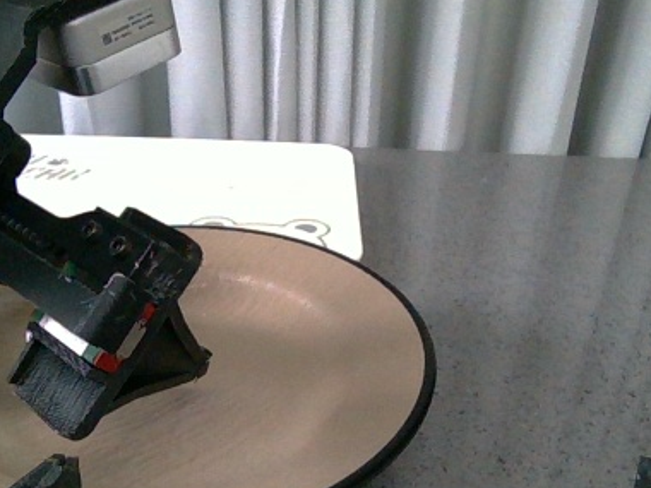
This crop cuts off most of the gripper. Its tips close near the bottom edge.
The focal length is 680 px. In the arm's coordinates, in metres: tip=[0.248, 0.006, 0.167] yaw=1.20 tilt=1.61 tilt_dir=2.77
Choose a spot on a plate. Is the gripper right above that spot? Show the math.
Plate: at (312, 396)
Going straight down, the gripper lands: below the picture
Gap right in the picture ≈ 0.000 m
Gap up in the picture ≈ 0.158 m
Picture right, in the arm's axes = (cos(yaw), sin(yaw)) = (cos(1.20), sin(1.20)) = (0.362, 0.932)
Picture up, in the arm's axes = (-sin(yaw), cos(yaw)) = (-0.932, 0.362)
Move = gap right · picture right + gap up · picture up = 0.000 · (0.362, 0.932) + 0.158 · (-0.932, 0.362) = (-0.147, 0.057) m
Target = tip + move = (0.248, 0.006) + (-0.147, 0.057) = (0.101, 0.063) m
Length of the move = √((-0.147)² + 0.057²) = 0.158 m
Lined up (within 0.02 m)? 0.158 ≥ 0.02, so no
